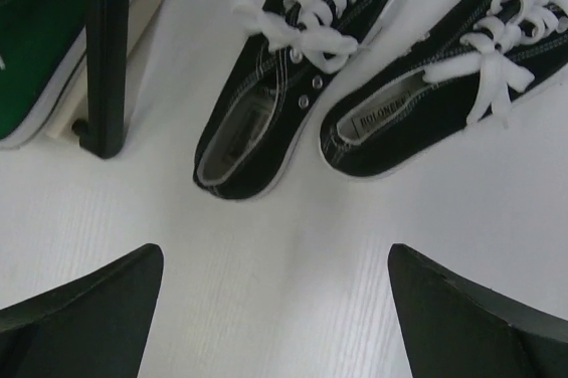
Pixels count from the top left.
<question>Does the black shoe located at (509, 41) lie within pixel columns width / 2 to width?</question>
<answer>Yes</answer>
<question>In a list sorted by decreasing x-coordinate, would an object exactly at the image centre come after or before the black shoe?</question>
<answer>After</answer>
